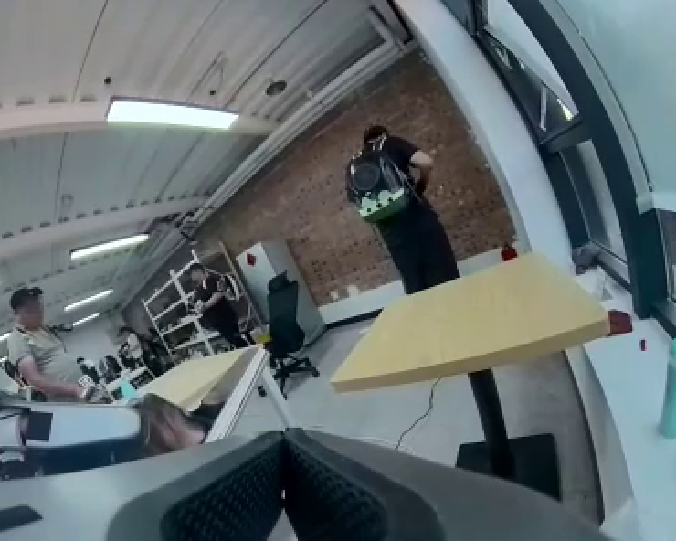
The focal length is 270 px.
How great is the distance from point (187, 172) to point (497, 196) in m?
3.679

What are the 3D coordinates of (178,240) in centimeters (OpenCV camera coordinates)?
(-247.7, -51.0, 384.9)

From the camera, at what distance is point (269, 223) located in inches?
139.59

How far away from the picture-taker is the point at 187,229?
397.2 cm

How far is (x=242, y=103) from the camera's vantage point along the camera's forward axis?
102.38 inches

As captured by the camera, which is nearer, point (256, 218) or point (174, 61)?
point (174, 61)

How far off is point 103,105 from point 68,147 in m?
0.626

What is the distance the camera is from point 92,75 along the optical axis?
55.89 inches

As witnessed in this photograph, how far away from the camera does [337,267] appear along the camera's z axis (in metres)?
3.379

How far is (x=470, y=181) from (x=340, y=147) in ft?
4.379

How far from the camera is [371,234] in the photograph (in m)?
3.061

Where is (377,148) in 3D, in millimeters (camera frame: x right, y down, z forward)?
(266, -779, 1736)

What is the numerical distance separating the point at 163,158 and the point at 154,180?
0.417m

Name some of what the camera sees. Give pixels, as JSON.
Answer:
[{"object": "backpack", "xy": [393, 212]}, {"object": "yellow table", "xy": [475, 322]}]

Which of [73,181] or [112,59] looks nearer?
[112,59]

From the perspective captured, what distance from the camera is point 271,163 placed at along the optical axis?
3237mm

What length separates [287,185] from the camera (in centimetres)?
325.5

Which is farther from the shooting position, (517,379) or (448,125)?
(448,125)
